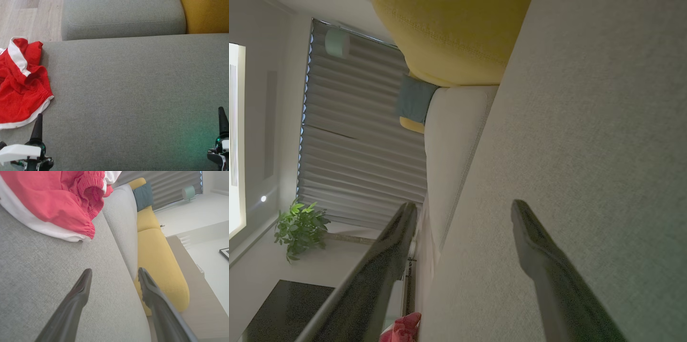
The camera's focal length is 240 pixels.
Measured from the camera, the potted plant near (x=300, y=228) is 3.08 m away.
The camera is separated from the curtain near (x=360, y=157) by 3.88 m.
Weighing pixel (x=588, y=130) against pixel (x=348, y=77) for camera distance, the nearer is pixel (x=588, y=130).
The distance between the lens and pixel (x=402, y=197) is 4.13 m.
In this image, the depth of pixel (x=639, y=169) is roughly 0.13 m.
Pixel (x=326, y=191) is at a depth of 3.95 m.
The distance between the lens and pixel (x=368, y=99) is 3.65 m.
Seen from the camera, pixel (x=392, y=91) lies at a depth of 3.65 m.
